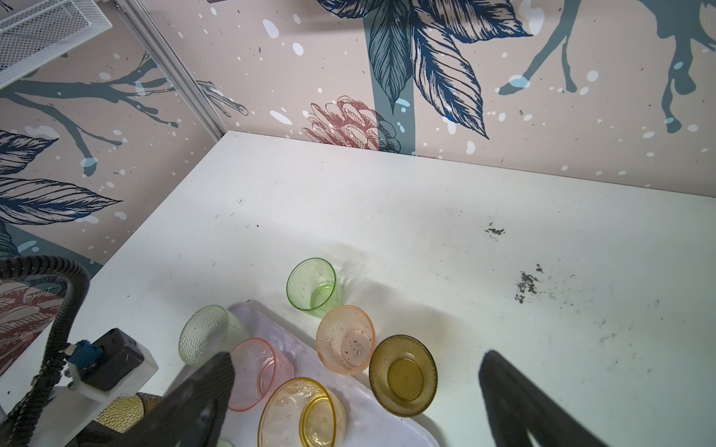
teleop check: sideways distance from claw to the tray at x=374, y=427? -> right 0.024m
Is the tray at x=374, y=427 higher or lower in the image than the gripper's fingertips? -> lower
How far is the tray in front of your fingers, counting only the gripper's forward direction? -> 0.109m
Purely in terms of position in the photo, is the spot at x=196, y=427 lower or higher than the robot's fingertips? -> lower
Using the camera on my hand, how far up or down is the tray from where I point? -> down 0.271m
